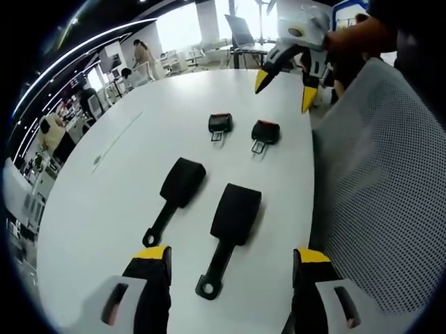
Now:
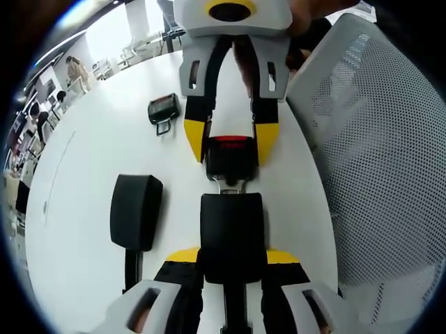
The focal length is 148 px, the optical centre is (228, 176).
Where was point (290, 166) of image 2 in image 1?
[293, 186]
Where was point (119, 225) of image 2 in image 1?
[169, 186]
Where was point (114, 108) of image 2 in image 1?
[181, 106]
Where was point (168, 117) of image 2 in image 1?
[222, 130]
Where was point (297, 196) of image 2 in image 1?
[289, 207]
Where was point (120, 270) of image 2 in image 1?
[153, 216]
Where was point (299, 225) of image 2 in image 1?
[282, 227]
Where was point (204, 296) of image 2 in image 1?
[202, 248]
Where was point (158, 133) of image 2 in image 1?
[212, 140]
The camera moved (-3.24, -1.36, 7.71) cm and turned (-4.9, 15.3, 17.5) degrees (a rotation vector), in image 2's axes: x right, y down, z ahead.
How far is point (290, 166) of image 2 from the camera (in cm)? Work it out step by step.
Match in image 1: (293, 186)
Lens distortion: small
Corrected for the turn = (293, 186) rotated by (4.9, -15.3, -17.5) degrees = (249, 160)
Parallax in x = 249 - 290 = -41 px
Pixels from centre = 249 - 228 = 21 px
Depth = (focal length × move right - pixels from centre × move ahead) / parallax = (148 × (-3.24) - 21 × 7.71) / (-41) = (-479.52 - 161.91) / (-41) = -641.43 / (-41) = 15.6 cm
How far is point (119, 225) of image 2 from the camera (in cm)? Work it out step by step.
Match in image 1: (169, 186)
Lens distortion: too large to triangulate
Depth by eye ≈ 10.6 cm
